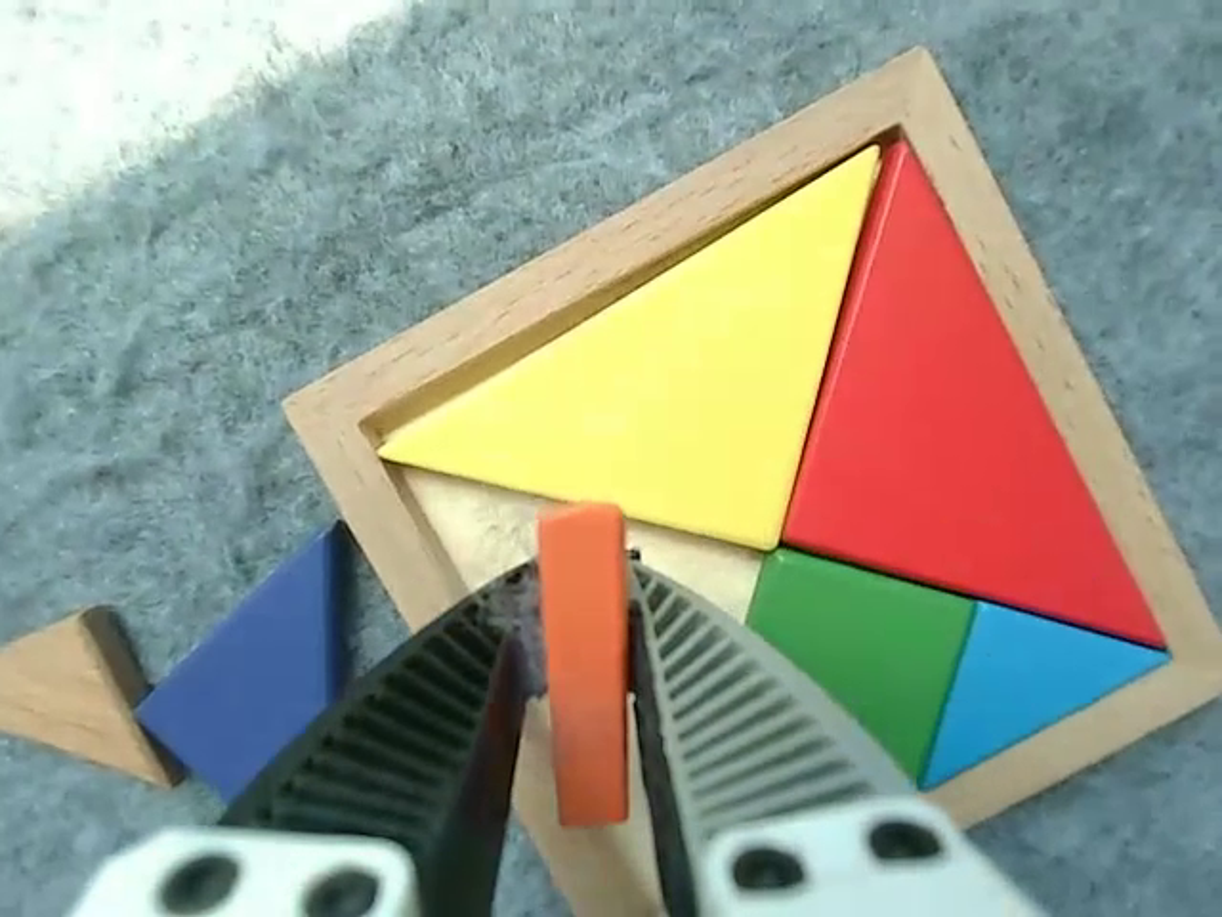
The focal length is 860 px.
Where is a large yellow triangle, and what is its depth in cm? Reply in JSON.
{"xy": [669, 383], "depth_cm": 14.0}
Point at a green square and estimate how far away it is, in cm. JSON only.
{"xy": [860, 640], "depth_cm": 14.2}
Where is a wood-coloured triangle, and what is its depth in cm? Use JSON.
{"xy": [67, 694], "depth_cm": 14.3}
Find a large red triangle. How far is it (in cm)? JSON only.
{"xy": [936, 440], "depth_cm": 14.0}
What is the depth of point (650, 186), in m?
0.148
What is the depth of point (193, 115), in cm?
14.6
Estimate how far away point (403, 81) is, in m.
0.146
